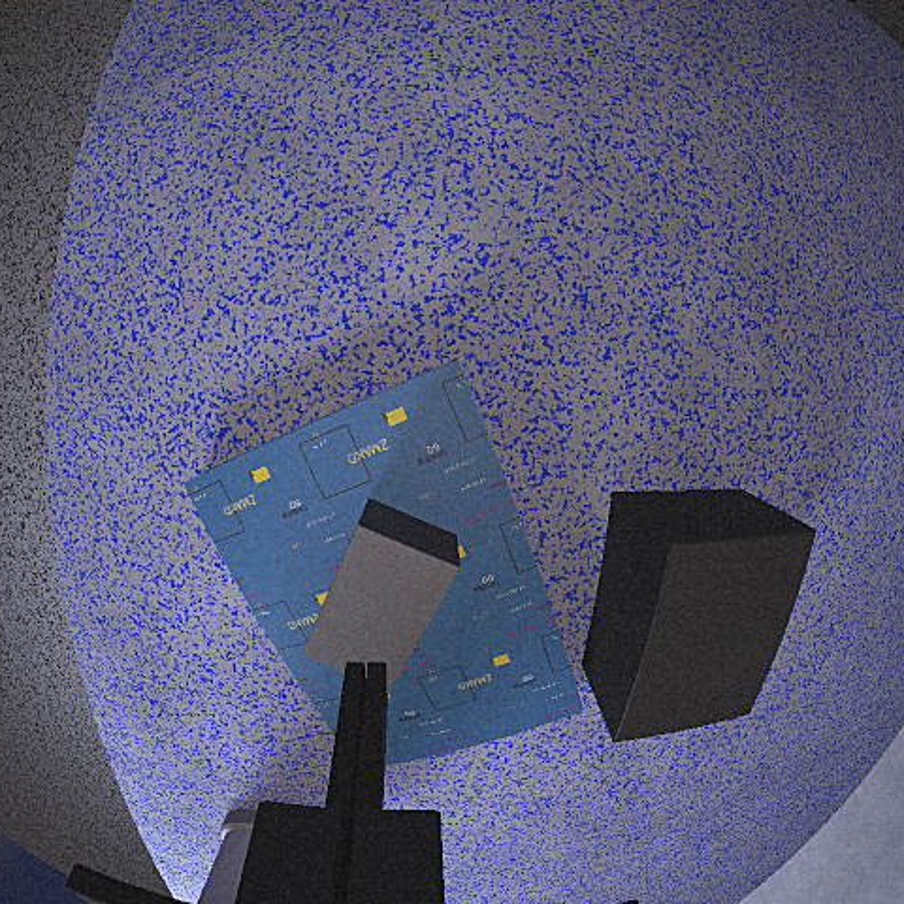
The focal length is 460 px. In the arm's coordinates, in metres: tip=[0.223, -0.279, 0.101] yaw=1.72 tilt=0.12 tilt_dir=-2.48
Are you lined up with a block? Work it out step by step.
Block: pixel (385, 590)
Where the gripper would land: (391, 562)
Offset right in the picture ≈ -0.003 m
Offset up in the picture ≈ -0.014 m
Picture right, in the arm's axes = (cos(yaw), sin(yaw)) = (cos(1.72), sin(1.72)) = (-0.149, 0.989)
Picture up, in the arm's axes = (-sin(yaw), cos(yaw)) = (-0.989, -0.149)
Move = offset right * picture right + offset up * picture up = -0.003 * (-0.149, 0.989) + (-0.014) * (-0.989, -0.149) = (0.014, -0.001) m
Goal = tip + move = (0.223, -0.279) + (0.014, -0.001) = (0.237, -0.280) m
Length of the move = sqrt(0.014^2 + (-0.001)^2) = 0.014 m
Lined up (within 0.02 m)? 0.014 < 0.02, so yes
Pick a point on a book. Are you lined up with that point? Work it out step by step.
Book: pixel (432, 479)
Where the gripper would land: (391, 562)
Offset right in the picture ≈ 0.015 m
Offset up in the picture ≈ 0.025 m
Picture right, in the arm's axes = (cos(yaw), sin(yaw)) = (cos(1.72), sin(1.72)) = (-0.149, 0.989)
Picture up, in the arm's axes = (-sin(yaw), cos(yaw)) = (-0.989, -0.149)
Move = offset right * picture right + offset up * picture up = 0.015 * (-0.149, 0.989) + 0.025 * (-0.989, -0.149) = (-0.027, 0.011) m
Goal = tip + move = (0.223, -0.279) + (-0.027, 0.011) = (0.196, -0.268) m
Length of the move = sqrt((-0.027)^2 + 0.011^2) = 0.029 m
Lined up (within 0.02 m)? 0.029 >= 0.02, so no
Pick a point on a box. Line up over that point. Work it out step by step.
Box: pixel (690, 607)
Where the gripper would land: (391, 562)
Offset right in the picture ≈ 0.128 m
Offset up in the picture ≈ -0.018 m
Picture right, in the arm's axes = (cos(yaw), sin(yaw)) = (cos(1.72), sin(1.72)) = (-0.149, 0.989)
Picture up, in the arm's axes = (-sin(yaw), cos(yaw)) = (-0.989, -0.149)
Move = offset right * picture right + offset up * picture up = 0.128 * (-0.149, 0.989) + (-0.018) * (-0.989, -0.149) = (-0.001, 0.129) m
Goal = tip + move = (0.223, -0.279) + (-0.001, 0.129) = (0.222, -0.150) m
Length of the move = sqrt((-0.001)^2 + 0.129^2) = 0.129 m
Already lined up (within 0.02 m)? 0.129 >= 0.02, so no
